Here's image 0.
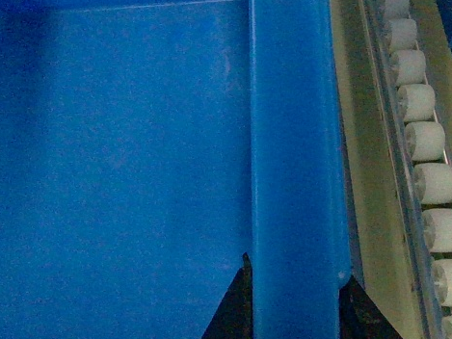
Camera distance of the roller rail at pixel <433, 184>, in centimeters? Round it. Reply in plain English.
It's about 25 centimeters away.
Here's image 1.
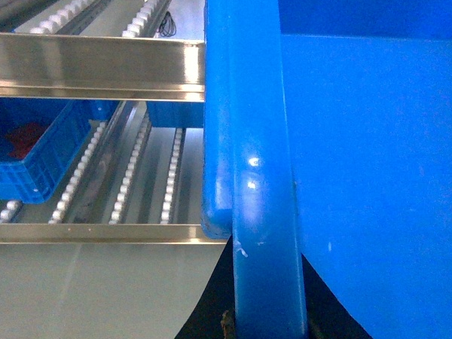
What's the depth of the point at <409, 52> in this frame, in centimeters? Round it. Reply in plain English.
It's 28 centimeters away.
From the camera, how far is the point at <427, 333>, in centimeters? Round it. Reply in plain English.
It's 20 centimeters away.
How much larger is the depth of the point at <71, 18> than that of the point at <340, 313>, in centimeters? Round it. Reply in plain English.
I'd say 63 centimeters.
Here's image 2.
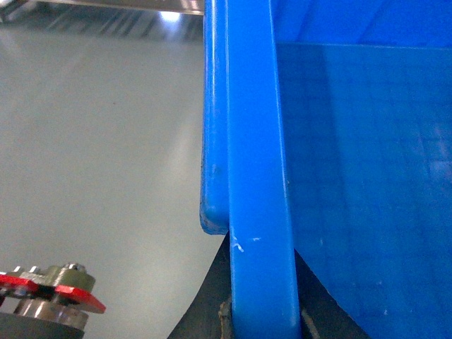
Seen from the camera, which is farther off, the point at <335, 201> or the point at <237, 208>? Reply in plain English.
The point at <335, 201>.
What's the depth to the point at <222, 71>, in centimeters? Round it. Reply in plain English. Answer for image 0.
Roughly 27 centimeters from the viewpoint.
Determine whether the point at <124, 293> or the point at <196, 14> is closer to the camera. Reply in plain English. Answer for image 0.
Pretty sure it's the point at <124, 293>.
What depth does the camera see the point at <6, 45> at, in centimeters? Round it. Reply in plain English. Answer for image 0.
That's 30 centimeters.
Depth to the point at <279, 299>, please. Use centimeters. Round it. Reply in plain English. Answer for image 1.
It's 6 centimeters away.
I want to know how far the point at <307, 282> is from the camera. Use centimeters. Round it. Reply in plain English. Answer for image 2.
7 centimeters or so.
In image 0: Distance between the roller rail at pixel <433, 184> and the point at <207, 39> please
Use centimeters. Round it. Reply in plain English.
Best guess: 19 centimeters.
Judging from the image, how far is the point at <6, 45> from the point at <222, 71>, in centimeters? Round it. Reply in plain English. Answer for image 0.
About 16 centimeters, straight-line.
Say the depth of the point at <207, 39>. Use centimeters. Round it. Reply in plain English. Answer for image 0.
About 28 centimeters.
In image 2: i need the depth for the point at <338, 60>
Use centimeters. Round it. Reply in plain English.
Looks like 28 centimeters.
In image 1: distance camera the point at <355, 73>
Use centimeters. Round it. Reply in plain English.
Its depth is about 27 centimeters.
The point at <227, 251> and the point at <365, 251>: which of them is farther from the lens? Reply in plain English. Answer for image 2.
The point at <365, 251>, by depth.
